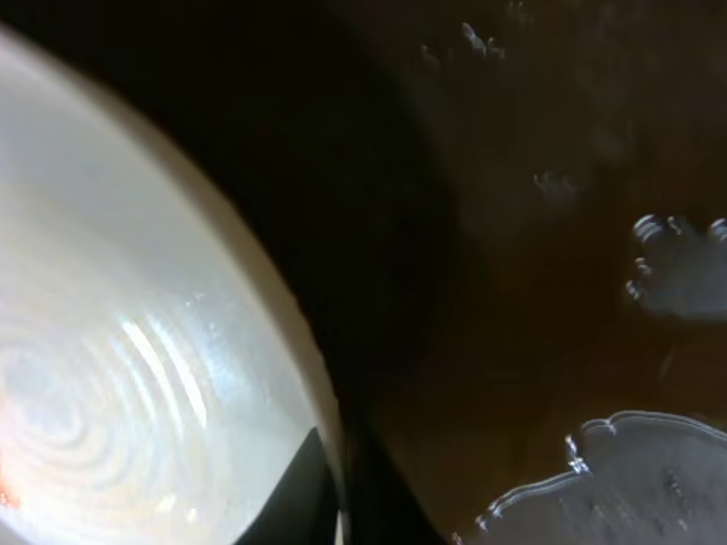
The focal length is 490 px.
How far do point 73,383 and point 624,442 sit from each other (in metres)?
0.120

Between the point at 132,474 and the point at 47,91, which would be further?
the point at 132,474

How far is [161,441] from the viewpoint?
112 mm

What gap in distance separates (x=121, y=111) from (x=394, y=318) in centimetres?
6.4

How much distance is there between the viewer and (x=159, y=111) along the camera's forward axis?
90mm

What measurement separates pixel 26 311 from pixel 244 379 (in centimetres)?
5.9

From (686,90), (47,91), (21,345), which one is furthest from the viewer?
(21,345)

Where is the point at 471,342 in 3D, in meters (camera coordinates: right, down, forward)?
(0.020, 0.013, 0.090)

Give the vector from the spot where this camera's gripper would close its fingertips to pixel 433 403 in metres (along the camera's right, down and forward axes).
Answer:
(0.018, -0.009, 0.002)

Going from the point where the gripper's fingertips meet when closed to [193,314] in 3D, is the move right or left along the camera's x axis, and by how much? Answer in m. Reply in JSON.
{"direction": "left", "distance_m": 0.030}

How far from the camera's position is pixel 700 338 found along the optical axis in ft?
0.258

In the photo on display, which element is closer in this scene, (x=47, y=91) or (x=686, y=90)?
(x=686, y=90)

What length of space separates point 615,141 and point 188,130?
0.072m

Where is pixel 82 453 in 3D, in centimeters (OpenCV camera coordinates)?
(-7.2, 4.7, 12.3)

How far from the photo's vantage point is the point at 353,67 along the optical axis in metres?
0.078

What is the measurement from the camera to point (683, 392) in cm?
8.2

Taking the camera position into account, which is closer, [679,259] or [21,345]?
[679,259]

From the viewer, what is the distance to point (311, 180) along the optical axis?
0.087 meters

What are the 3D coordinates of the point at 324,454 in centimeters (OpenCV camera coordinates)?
(-0.6, 2.9, 7.9)

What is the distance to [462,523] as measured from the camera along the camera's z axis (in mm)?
106

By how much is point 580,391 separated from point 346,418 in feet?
0.151

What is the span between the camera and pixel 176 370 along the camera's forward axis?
0.343ft

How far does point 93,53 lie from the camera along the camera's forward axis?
0.293 feet

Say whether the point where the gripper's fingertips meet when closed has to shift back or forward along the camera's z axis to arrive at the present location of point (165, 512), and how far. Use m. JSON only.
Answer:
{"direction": "forward", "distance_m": 0.024}

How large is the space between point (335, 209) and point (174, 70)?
0.039m

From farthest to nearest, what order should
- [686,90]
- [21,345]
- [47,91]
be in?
[21,345]
[47,91]
[686,90]

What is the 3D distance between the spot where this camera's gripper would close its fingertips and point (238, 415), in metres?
0.024
